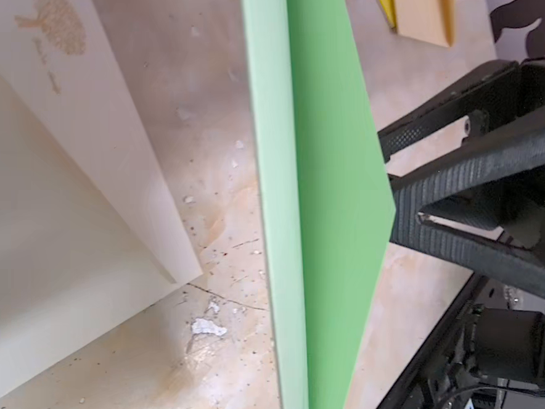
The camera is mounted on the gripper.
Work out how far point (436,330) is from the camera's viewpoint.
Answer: I'd say 14.9 inches.
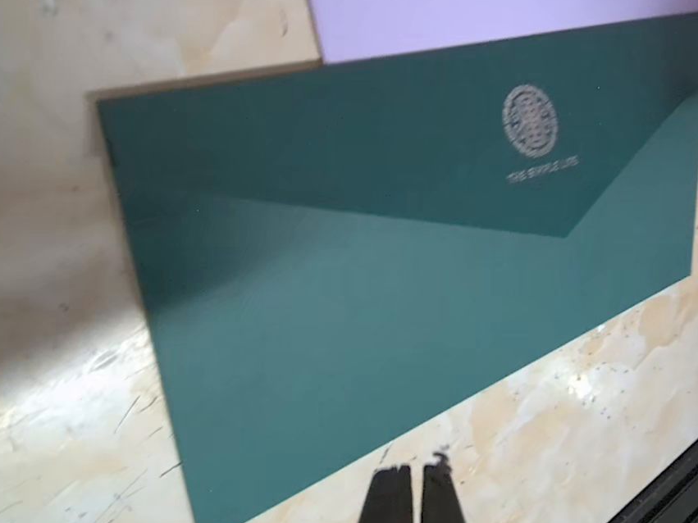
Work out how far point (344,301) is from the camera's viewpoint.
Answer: I'd say 6.2 inches.
